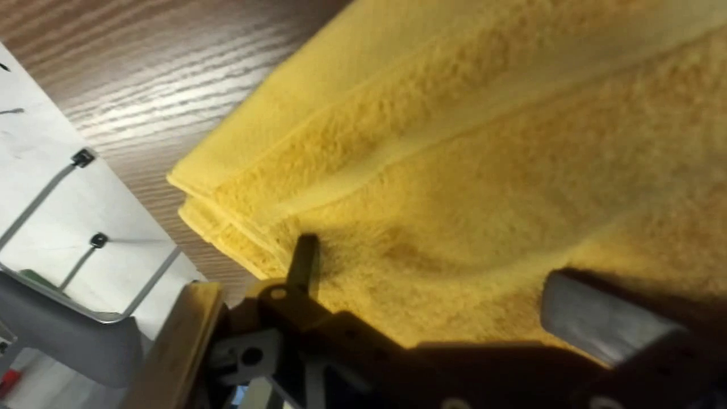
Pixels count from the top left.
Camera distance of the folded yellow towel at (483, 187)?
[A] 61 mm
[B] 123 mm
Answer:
B
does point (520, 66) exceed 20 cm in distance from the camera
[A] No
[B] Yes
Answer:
A
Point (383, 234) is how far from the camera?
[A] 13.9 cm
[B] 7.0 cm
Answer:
A
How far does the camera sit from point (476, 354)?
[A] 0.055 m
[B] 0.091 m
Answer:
B
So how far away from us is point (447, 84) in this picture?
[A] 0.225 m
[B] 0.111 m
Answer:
B
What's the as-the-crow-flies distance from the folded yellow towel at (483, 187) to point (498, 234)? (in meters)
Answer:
0.016 m
